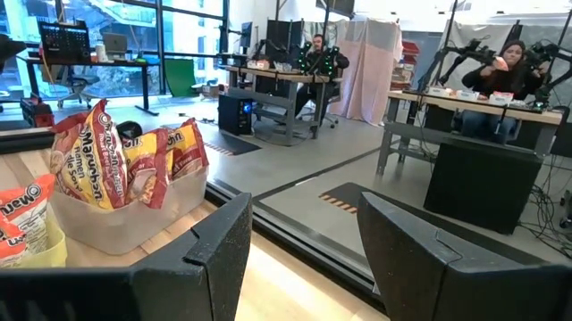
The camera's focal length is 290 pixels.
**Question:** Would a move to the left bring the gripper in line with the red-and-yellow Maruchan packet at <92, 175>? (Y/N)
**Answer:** Y

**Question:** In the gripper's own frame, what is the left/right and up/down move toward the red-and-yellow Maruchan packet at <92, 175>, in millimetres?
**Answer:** left by 224 millimetres; down by 71 millimetres

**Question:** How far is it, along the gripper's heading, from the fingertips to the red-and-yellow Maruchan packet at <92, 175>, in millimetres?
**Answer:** 197 millimetres

